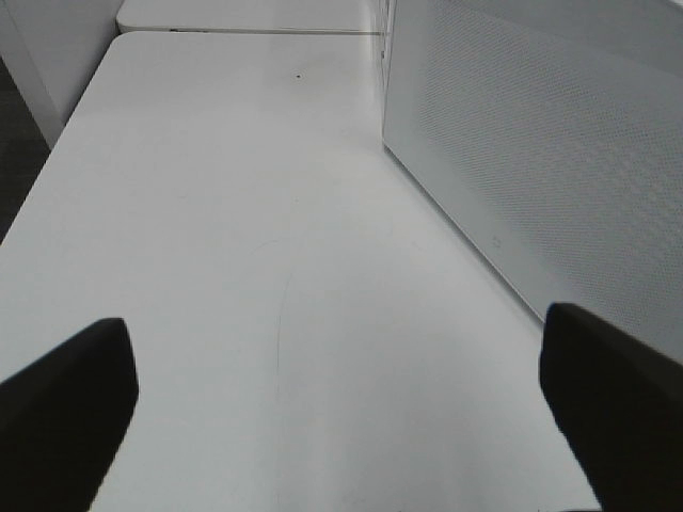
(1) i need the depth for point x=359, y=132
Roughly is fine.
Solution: about 58 cm
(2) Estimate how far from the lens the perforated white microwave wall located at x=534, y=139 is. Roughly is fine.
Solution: about 35 cm
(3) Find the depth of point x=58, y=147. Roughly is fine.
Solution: about 56 cm
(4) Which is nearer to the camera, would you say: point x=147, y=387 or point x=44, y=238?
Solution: point x=147, y=387
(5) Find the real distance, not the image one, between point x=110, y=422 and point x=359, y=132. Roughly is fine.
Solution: about 50 cm
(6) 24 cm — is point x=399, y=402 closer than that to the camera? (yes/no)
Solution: no
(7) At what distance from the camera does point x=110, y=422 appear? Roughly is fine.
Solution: about 11 cm
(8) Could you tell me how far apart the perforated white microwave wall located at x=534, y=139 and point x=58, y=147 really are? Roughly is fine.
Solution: about 47 cm
